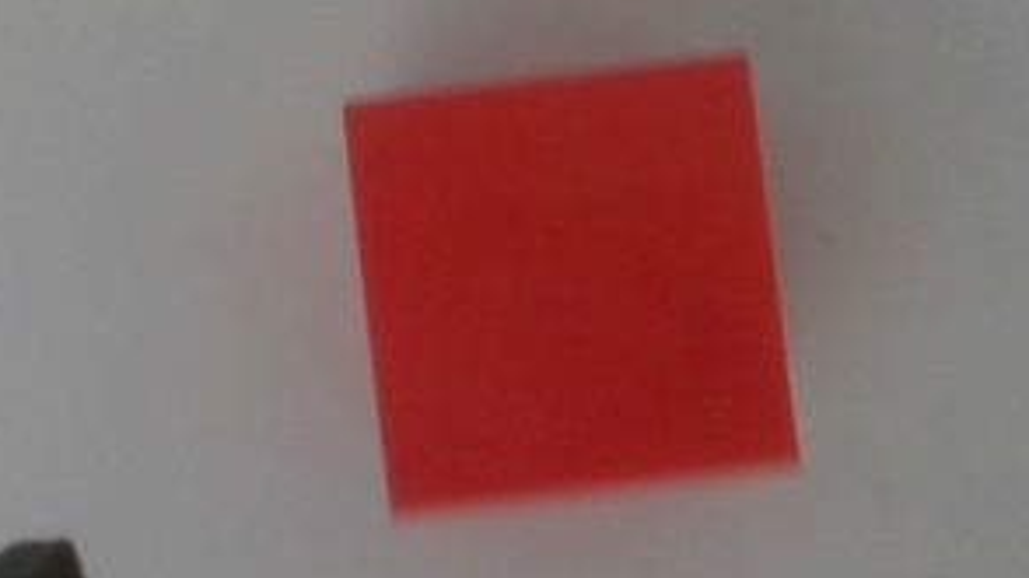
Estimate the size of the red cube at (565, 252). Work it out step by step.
True span ≈ 5.0 cm
Edge pixels: (545, 78), (594, 485)
Span in the image = sqrt((594 - 545)^2 + (485 - 78)^2) = 410 px
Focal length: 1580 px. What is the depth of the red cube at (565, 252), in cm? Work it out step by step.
Distance from the camera = focal length * true span / span in the image = 1580 * 5.0 / 410 = 19.3 cm
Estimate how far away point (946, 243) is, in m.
0.244
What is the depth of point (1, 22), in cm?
24.5
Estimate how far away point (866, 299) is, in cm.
24.4
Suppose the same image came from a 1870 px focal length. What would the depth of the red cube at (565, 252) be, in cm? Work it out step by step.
Distance from the camera = focal length * true span / span in the image = 1870 * 5.0 / 410 = 22.8 cm
